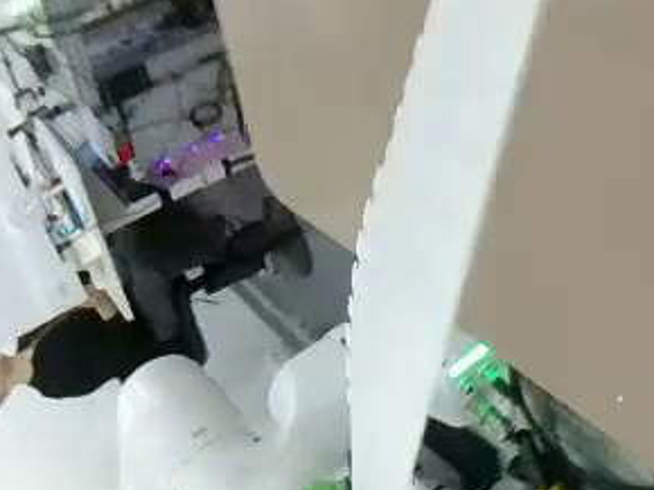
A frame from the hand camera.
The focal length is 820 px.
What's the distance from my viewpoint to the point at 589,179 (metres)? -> 0.443 metres.
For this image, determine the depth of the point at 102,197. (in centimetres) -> 253.1 centimetres.
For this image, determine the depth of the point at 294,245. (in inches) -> 130.5 inches.
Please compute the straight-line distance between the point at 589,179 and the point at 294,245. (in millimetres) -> 2887 millimetres.
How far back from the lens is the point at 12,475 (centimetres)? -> 278.9 centimetres.
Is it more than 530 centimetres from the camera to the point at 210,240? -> No.
